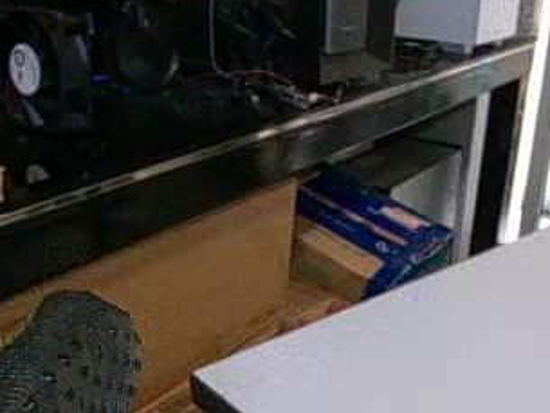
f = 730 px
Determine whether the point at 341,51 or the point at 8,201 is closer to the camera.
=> the point at 8,201
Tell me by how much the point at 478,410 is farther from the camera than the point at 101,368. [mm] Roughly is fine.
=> about 221 millimetres
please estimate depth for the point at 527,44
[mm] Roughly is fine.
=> about 1305 millimetres
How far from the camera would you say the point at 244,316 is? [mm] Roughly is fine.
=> about 885 millimetres
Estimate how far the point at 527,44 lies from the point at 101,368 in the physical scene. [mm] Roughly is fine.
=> about 1347 millimetres
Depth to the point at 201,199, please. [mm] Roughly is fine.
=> about 727 millimetres
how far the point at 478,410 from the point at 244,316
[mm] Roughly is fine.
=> about 594 millimetres
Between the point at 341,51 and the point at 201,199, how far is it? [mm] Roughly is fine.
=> about 291 millimetres
